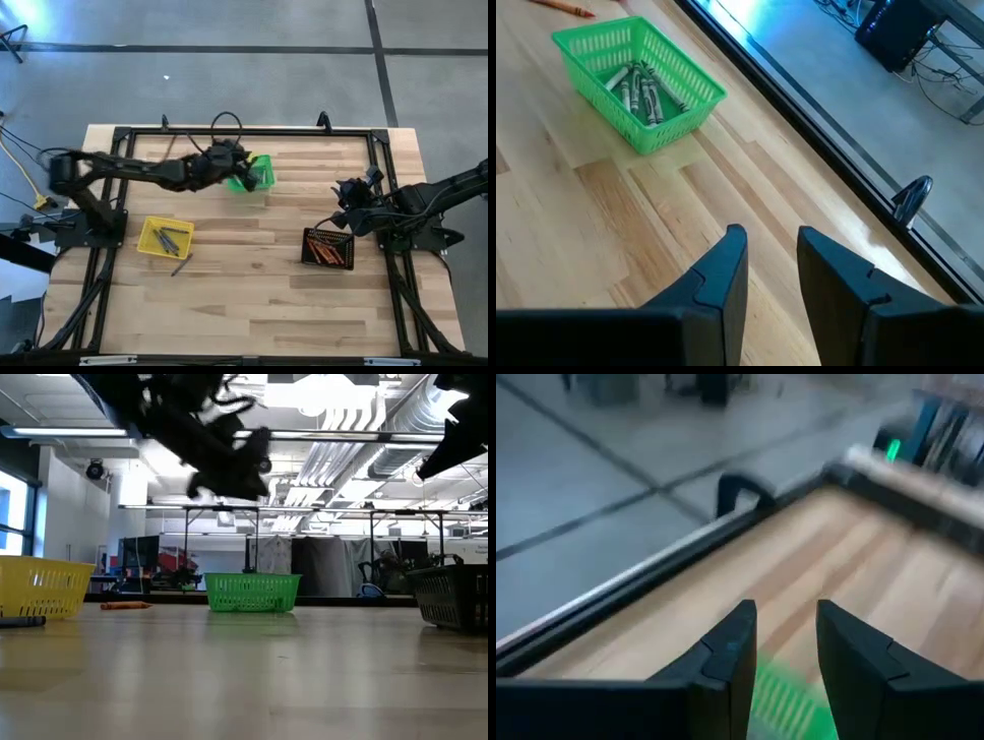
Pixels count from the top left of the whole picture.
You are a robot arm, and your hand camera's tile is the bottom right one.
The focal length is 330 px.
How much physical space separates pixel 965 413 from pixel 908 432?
549mm

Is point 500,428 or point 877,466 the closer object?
point 877,466

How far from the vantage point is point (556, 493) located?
1998mm

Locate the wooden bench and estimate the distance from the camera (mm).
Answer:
(891, 577), 395 mm

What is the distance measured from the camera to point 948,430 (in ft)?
6.777

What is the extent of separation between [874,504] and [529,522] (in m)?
1.831

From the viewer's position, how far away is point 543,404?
9.889 feet

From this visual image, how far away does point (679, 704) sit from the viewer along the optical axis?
0.035m

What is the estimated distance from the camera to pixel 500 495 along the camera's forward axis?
1.937 meters

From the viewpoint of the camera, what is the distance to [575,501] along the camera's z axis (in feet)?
6.402

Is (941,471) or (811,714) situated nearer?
(811,714)

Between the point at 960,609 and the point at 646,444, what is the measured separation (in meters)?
2.585

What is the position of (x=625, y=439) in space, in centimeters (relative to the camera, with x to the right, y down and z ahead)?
(-88.7, -91.6, 262.1)

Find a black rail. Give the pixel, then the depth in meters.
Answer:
(651, 572), 0.351 meters

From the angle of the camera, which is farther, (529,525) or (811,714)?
(529,525)

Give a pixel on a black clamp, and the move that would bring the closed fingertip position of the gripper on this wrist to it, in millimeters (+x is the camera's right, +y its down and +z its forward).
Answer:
[739,486], offset (-17, -119, 355)

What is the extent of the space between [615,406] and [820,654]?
3.569 m

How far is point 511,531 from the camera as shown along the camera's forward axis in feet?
5.647

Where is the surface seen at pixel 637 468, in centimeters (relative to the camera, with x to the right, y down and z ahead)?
(-70.0, -60.0, 229.2)

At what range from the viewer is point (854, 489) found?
52.2 centimetres
